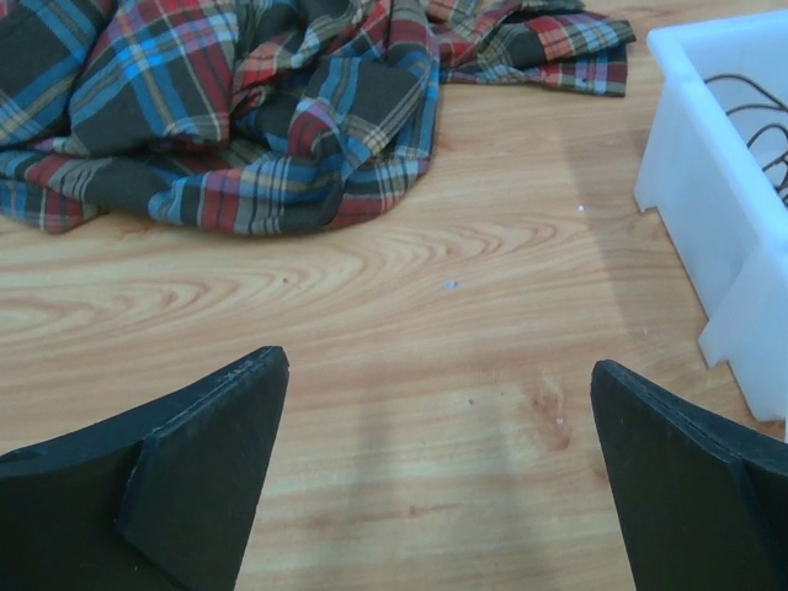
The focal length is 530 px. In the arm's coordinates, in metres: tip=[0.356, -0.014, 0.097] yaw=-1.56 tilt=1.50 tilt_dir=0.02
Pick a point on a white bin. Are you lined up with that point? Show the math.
White bin: at (760, 296)
Spot straight below the gripper: (464, 464)
Error right in the picture ~ 0.106 m
Error up in the picture ~ 0.037 m
Picture right, in the arm's axes = (cos(yaw), sin(yaw)) = (cos(-1.56), sin(-1.56)) = (0.011, -1.000)
Picture up, in the arm's axes = (-sin(yaw), cos(yaw)) = (1.000, 0.011)
Move = error right * picture right + error up * picture up = 0.106 * (0.011, -1.000) + 0.037 * (1.000, 0.011) = (0.038, -0.106) m
New position = tip + move = (0.356, -0.014) + (0.038, -0.106) = (0.394, -0.120) m
Distance to move = sqrt(0.038**2 + (-0.106)**2) = 0.113 m
Lined up (within 0.02 m)? 0.113 >= 0.02, so no
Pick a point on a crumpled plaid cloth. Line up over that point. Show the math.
Crumpled plaid cloth: at (218, 111)
Spot straight below the gripper: (464, 464)
Error right in the picture ~ -0.128 m
Error up in the picture ~ 0.176 m
Picture right, in the arm's axes = (cos(yaw), sin(yaw)) = (cos(-1.56), sin(-1.56)) = (0.011, -1.000)
Picture up, in the arm's axes = (-sin(yaw), cos(yaw)) = (1.000, 0.011)
Move = error right * picture right + error up * picture up = -0.128 * (0.011, -1.000) + 0.176 * (1.000, 0.011) = (0.175, 0.130) m
New position = tip + move = (0.356, -0.014) + (0.175, 0.130) = (0.531, 0.116) m
Distance to move = sqrt(0.175**2 + 0.130**2) = 0.218 m
Lined up before the move (within 0.02 m)? 0.218 >= 0.02, so no
